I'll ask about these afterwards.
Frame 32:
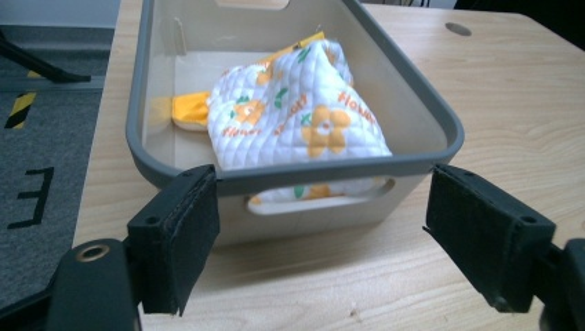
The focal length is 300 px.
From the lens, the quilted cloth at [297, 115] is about 18.0 centimetres away.
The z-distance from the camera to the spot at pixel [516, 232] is 6.6 centimetres.
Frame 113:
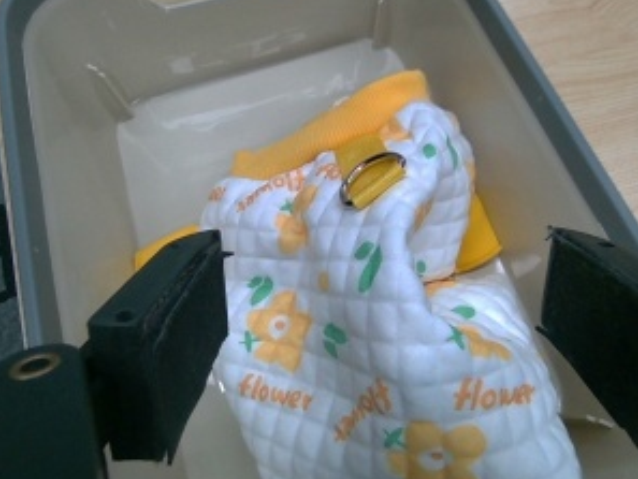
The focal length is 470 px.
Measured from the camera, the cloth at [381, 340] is 13.3 centimetres away.
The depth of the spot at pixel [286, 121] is 26.8 centimetres.
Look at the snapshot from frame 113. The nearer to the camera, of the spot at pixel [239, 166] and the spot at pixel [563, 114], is the spot at pixel [563, 114].
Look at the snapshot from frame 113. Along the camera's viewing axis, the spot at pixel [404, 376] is 12.9 centimetres out.
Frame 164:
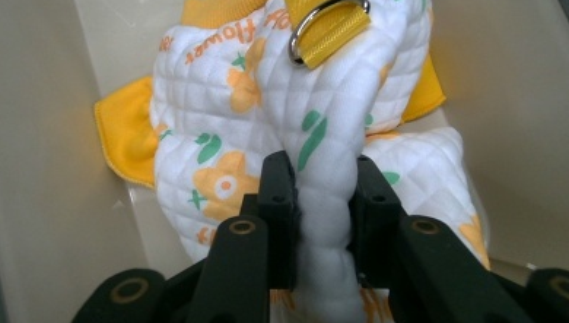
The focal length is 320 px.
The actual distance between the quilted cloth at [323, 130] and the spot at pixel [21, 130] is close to 11.0 centimetres.
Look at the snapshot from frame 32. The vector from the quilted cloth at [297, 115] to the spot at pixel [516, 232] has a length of 13.1 centimetres.
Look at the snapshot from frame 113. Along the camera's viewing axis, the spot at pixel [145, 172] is 25.8 centimetres out.
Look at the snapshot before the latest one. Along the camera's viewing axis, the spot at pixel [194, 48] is 25.5 centimetres out.
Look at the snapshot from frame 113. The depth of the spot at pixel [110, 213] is 22.3 centimetres.
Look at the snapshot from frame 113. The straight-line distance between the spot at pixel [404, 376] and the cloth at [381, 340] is 1.2 centimetres.
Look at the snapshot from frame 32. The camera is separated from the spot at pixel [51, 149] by 92.9 centimetres.
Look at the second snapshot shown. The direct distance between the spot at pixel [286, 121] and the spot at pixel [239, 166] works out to 5.8 centimetres.
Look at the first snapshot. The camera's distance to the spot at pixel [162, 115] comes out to 21.4 centimetres.
